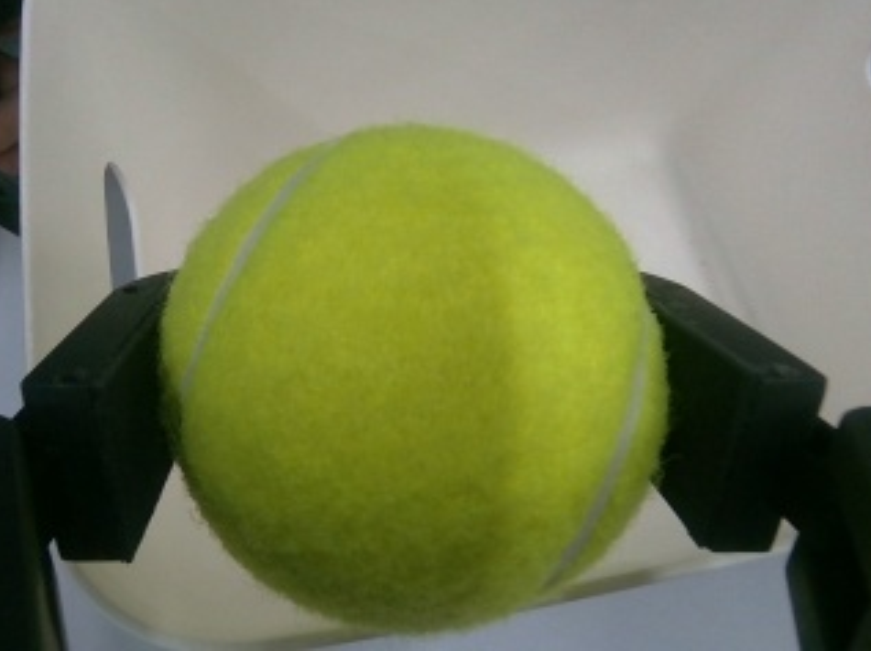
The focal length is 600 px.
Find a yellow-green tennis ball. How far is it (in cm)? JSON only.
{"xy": [413, 347], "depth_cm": 6.4}
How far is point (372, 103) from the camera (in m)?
0.24
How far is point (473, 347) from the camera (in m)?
0.06
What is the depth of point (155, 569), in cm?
12.2
